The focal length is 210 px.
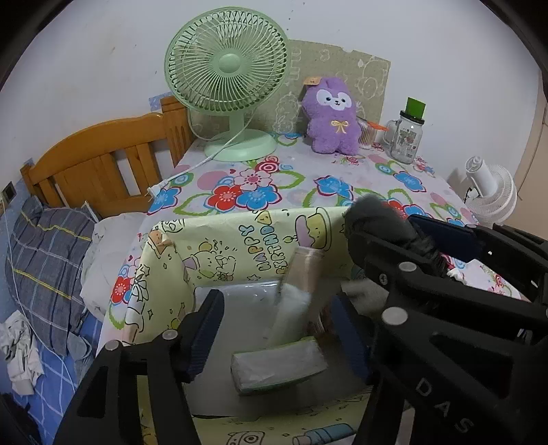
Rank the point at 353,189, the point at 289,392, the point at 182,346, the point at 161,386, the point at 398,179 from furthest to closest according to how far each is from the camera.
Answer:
1. the point at 398,179
2. the point at 353,189
3. the point at 289,392
4. the point at 182,346
5. the point at 161,386

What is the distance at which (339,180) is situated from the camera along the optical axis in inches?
14.92

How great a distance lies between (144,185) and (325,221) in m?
0.665

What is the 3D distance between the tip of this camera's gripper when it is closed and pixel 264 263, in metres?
0.061

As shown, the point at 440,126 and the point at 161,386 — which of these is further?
the point at 440,126

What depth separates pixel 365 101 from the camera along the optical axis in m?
0.480

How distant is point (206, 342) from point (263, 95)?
386 mm

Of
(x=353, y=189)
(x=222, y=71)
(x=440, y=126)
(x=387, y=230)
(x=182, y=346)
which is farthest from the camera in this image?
(x=440, y=126)

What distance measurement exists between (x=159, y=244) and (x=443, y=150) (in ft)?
3.021

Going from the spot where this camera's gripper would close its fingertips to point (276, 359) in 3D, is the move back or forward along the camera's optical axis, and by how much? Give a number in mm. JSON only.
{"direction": "back", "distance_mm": 27}

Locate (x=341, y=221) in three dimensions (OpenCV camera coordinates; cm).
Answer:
(5.4, -1.4, 17.0)

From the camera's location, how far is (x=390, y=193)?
0.362 m

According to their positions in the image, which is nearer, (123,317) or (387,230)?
(387,230)

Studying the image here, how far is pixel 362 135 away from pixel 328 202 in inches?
12.22

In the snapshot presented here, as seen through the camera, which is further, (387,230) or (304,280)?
(304,280)

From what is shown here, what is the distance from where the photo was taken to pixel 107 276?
0.308m

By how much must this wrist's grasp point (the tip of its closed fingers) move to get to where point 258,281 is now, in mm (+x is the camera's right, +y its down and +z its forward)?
(-17, 7, 77)

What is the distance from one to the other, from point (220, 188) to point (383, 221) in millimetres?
301

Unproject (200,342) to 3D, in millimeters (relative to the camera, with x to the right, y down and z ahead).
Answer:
(-32, 44, 78)

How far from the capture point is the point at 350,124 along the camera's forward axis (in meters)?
0.424

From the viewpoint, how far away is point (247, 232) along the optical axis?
0.163 metres

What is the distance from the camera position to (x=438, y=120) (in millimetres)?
488

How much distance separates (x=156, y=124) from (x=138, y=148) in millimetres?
108

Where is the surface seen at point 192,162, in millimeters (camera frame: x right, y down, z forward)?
(-184, -168, 415)

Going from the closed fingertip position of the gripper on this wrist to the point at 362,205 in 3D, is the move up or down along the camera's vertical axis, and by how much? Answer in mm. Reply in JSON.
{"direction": "up", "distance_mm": 54}

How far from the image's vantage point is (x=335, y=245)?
0.186m

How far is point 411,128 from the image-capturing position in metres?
0.407
